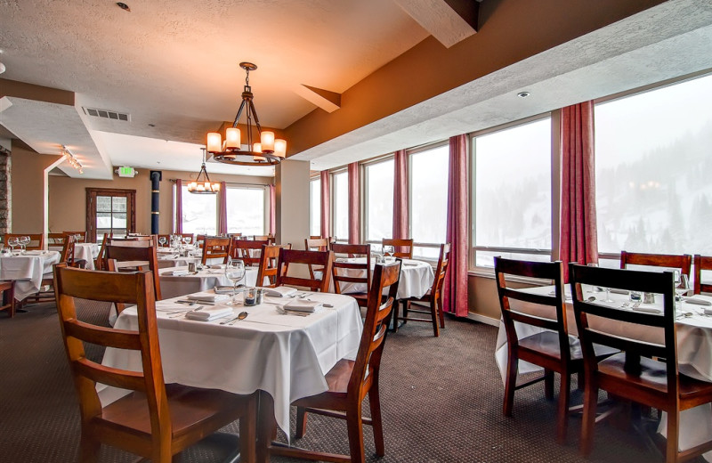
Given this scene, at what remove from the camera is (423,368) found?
3.11 meters

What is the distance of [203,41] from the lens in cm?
304

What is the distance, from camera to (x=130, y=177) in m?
10.1

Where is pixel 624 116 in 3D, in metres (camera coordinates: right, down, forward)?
(2.84, -1.22, 3.74)

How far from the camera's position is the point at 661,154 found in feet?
11.5

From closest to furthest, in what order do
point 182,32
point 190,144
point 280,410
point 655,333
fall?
1. point 280,410
2. point 655,333
3. point 182,32
4. point 190,144

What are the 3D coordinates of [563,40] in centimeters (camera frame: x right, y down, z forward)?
(122, -112, 208)

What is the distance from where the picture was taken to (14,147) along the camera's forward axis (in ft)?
22.2

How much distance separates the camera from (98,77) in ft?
12.3

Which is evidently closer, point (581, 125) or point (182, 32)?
point (182, 32)

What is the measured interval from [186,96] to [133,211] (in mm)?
7382

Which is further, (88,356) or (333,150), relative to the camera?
(333,150)

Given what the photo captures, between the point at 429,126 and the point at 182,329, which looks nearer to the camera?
the point at 182,329

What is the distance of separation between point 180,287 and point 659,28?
365 centimetres

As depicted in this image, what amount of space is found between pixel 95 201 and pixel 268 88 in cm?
863

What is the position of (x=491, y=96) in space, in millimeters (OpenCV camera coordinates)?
(1161, -1153, 3020)

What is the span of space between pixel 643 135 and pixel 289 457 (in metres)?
4.30

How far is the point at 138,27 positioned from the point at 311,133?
94.0 inches

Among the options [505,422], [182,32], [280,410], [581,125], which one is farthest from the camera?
[581,125]

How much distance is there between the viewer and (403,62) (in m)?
3.29

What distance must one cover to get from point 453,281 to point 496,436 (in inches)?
124

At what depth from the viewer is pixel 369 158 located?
23.7ft

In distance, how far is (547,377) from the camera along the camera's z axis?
257cm
